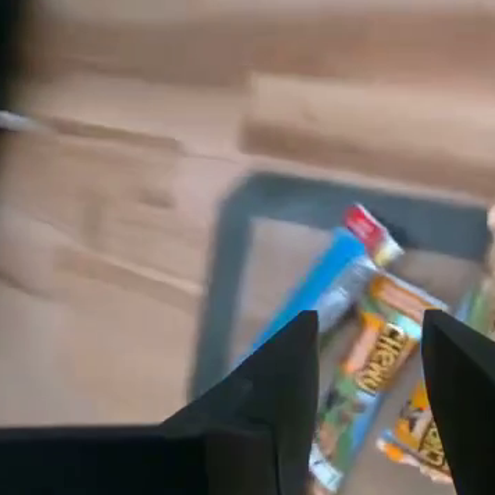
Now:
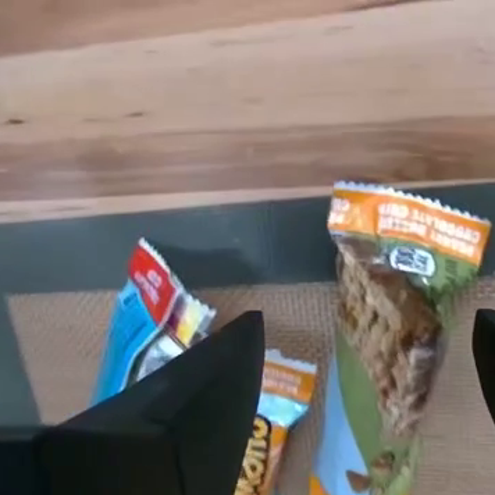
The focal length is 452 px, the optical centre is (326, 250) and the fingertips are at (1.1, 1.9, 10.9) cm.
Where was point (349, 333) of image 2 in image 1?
[486, 280]
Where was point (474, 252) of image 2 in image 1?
out of view
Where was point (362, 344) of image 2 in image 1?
[491, 289]
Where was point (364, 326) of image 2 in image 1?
out of view
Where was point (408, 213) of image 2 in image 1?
out of view
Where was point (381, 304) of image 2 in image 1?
out of view
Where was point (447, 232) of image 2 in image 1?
out of view
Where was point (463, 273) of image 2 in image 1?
out of view
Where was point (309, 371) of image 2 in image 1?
[441, 308]
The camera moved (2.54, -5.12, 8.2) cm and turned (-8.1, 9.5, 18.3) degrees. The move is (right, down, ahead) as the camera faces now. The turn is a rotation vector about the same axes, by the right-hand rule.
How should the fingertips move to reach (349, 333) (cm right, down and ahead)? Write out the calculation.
Same point in image 1: (486, 280)
Lens distortion: small
With the camera's turn undone = (486, 280) rotated by (8.1, -9.5, -18.3) degrees = (399, 179)
Parallax in y = 179 - 333 = -154 px
Pixels from centre = 179 - 250 = -71 px
Depth = (focal length × move down - pixels from centre × move ahead) / parallax = (452 × (-5.12) - (-71) × 8.2) / (-154) = (-2314.24 - (-582.2)) / (-154) = -1732.04 / (-154) = 11.2 cm
Right of the camera = (x - centre x) × depth / focal length = (349 - 326) × 11.2 / 452 = 0.6 cm
Down from the camera = (y - centre y) × depth / focal length = (333 - 250) × 11.2 / 452 = 2.1 cm
From the fingertips = (right, down, depth) - fingertips = (0.6, 2.1, 11.2) - (1.1, 1.9, 10.9) = (-0.5, 0.2, 0.3) cm
Would closing now pinch that exact spot? yes
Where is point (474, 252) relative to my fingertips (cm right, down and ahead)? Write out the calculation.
Same point in image 1: out of view, so can't triangulate
Depth by eye ≈ 11.3 cm
Right of the camera = (x - centre x) × depth / focal length = (474 - 326) × 11.3 / 452 = 3.7 cm
Down from the camera = (y - centre y) × depth / focal length = (252 - 250) × 11.3 / 452 = 0.1 cm
From the fingertips = (right, down, depth) - fingertips = (3.7, 0.1, 11.3) - (1.1, 1.9, 10.9) = (2.6, -1.8, 0.4) cm
Would closing now pinch that exact spot? maybe
